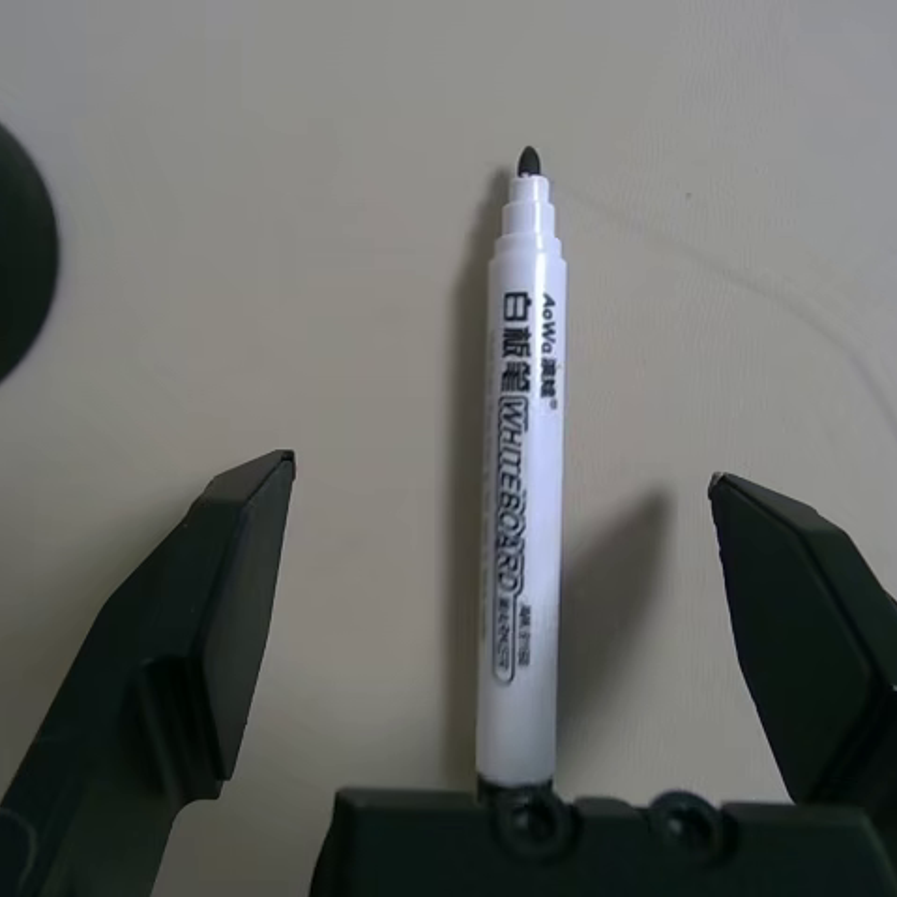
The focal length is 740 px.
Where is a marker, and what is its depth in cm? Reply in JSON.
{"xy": [517, 521], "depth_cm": 12.6}
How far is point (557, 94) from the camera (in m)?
0.141
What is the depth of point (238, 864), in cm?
14.7
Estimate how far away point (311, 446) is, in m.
0.144
